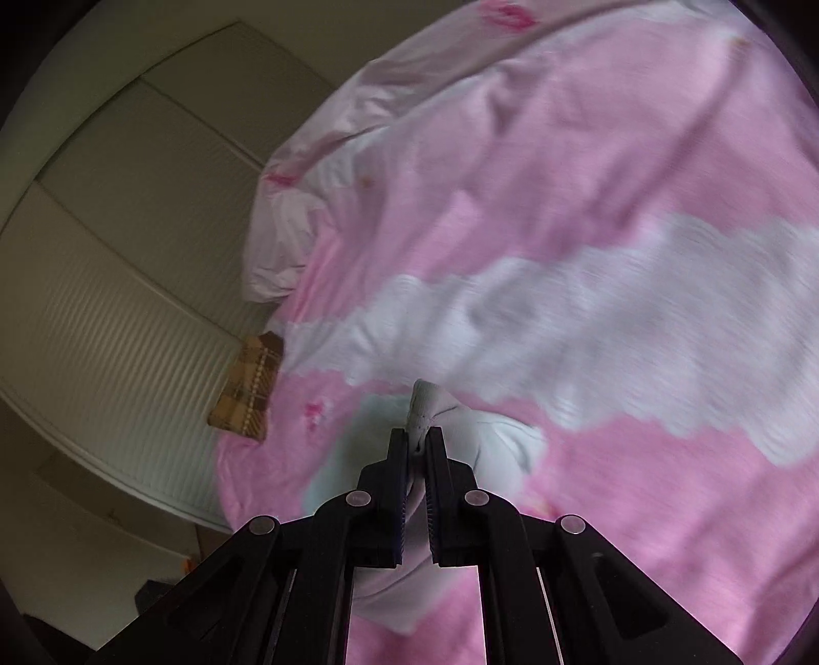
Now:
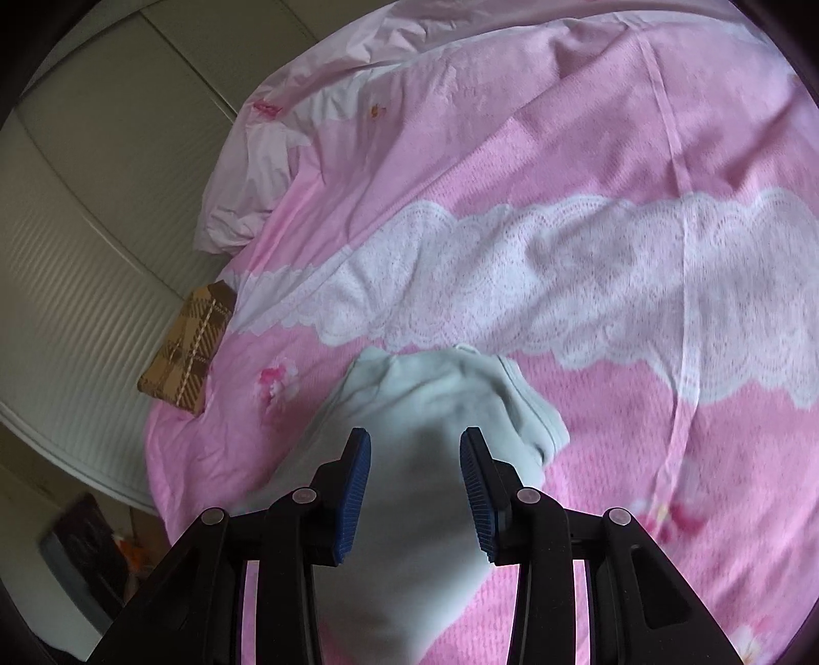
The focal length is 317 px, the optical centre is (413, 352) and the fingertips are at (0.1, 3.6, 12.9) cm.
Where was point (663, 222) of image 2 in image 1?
[555, 282]
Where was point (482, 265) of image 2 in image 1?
[441, 326]
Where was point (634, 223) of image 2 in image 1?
[534, 287]
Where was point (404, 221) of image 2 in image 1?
[391, 290]
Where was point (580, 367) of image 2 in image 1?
[495, 401]
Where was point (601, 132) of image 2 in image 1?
[524, 192]
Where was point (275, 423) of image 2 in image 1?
[319, 446]
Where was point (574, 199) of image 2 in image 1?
[501, 265]
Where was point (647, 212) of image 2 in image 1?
[544, 274]
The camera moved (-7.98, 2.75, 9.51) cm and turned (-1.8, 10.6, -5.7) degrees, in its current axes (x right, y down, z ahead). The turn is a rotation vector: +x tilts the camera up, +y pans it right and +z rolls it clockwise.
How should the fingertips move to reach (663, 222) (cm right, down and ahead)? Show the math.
Same point in image 1: (555, 282)
Lens distortion: too large to triangulate
Estimated depth: about 13.4 cm
Right of the camera: about 15.0 cm
Down from the camera: about -7.8 cm
Offset = (right, down, depth) - fingertips = (15.0, -7.8, 13.4) - (0.1, 3.6, 12.9) = (14.9, -11.4, 0.5) cm
If I closed now, would that point be between the fingertips? no
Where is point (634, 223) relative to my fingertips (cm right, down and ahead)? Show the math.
Same point in image 1: (534, 287)
Lens distortion: too large to triangulate
Estimated depth: about 14.9 cm
Right of the camera: about 13.7 cm
Down from the camera: about -8.0 cm
Offset = (right, down, depth) - fingertips = (13.7, -8.0, 14.9) - (0.1, 3.6, 12.9) = (13.6, -11.6, 2.0) cm
If I closed now, would that point be between the fingertips? no
